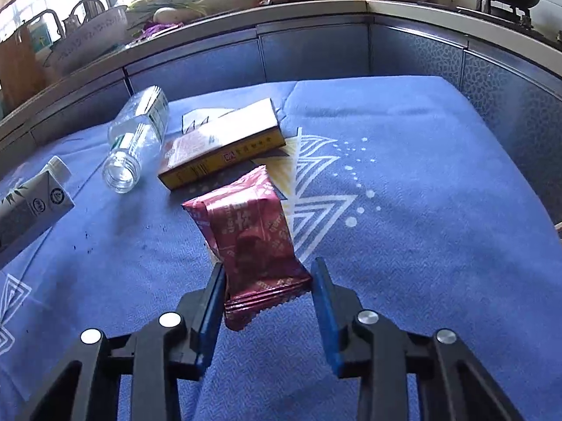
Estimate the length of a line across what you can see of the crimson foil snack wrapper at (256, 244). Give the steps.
True span ≈ 3.5 cm
Edges: (217, 260), (289, 232)
Span in pixels = sqrt((289 - 217)^2 + (260 - 232)^2) = 77 px
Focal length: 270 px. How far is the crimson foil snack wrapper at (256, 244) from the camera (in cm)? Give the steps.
Distance = focal length * true span / span in pixels = 270 * 3.5 / 77 = 12.3 cm
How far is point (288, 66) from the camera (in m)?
0.731
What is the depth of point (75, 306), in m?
0.173
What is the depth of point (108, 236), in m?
0.224
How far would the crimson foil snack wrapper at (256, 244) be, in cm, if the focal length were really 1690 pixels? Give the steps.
Distance = focal length * true span / span in pixels = 1690 * 3.5 / 77 = 76.8 cm
